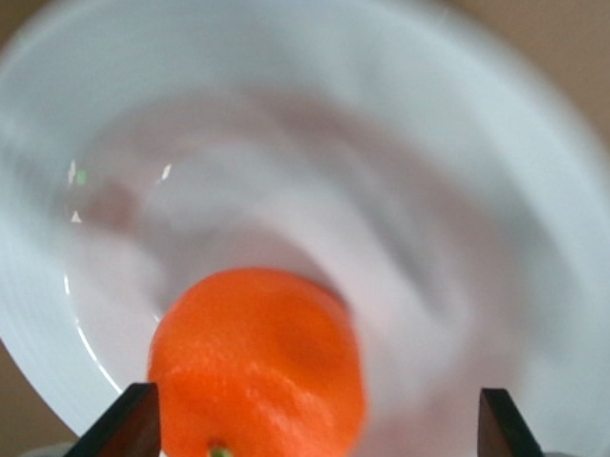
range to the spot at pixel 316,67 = 5.8in
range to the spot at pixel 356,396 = 6.7in
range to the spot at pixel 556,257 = 5.8in
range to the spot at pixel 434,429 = 7.8in
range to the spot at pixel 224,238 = 7.4in
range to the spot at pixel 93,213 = 7.7in
